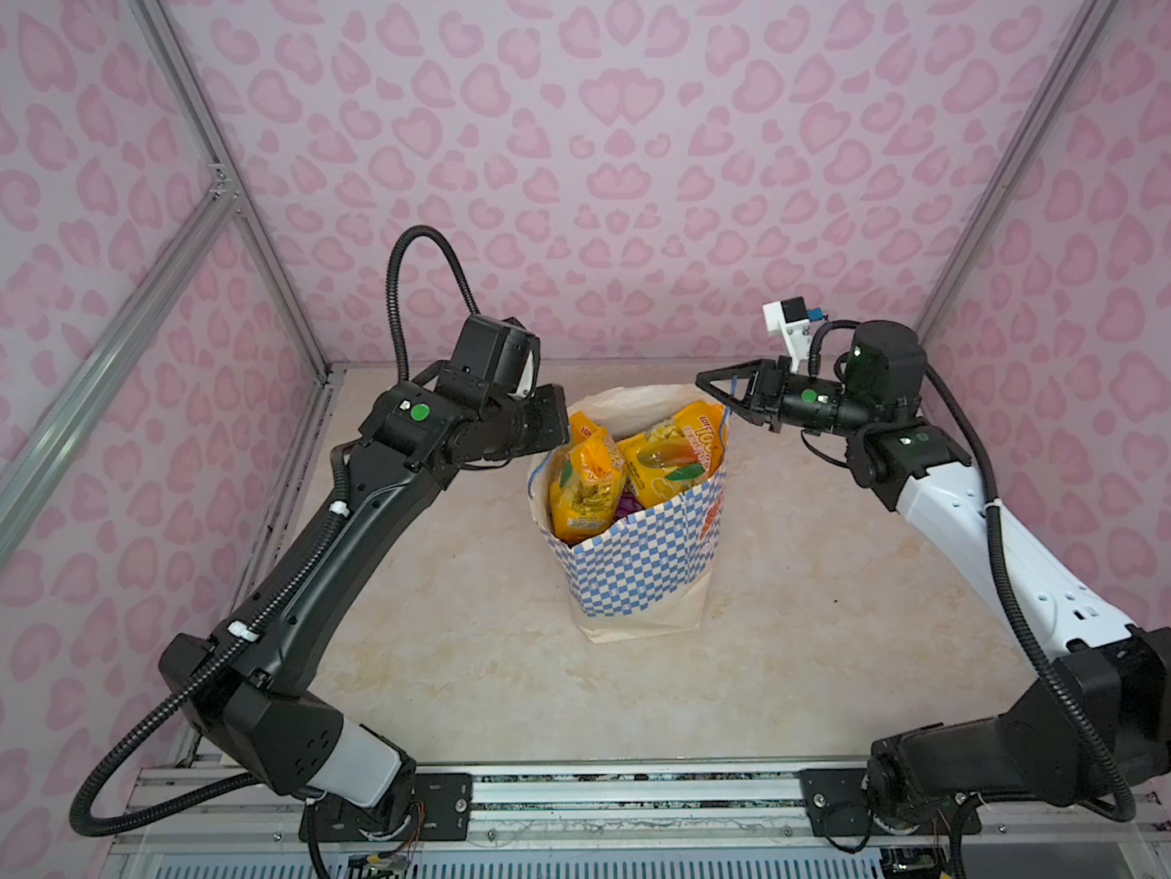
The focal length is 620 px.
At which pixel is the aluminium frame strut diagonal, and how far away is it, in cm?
(137, 301), 75.0 cm
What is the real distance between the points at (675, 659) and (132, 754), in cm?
65.4
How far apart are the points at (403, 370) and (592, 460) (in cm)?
28.3
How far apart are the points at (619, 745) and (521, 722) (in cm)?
13.2
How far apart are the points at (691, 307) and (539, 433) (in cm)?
62.9
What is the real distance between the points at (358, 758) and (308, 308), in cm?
83.3
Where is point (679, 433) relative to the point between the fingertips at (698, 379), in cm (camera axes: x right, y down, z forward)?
0.1, 6.7, 14.1
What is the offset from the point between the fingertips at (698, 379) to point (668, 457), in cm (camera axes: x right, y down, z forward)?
-1.8, 10.0, 12.2
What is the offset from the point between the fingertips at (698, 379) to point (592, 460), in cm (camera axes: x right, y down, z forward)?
-12.3, 9.8, 3.2
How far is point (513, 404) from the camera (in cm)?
60.5
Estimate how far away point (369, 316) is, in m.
1.171
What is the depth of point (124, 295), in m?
0.759
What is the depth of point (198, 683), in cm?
38.5
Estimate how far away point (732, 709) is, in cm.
82.6
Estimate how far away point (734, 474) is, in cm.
106.5
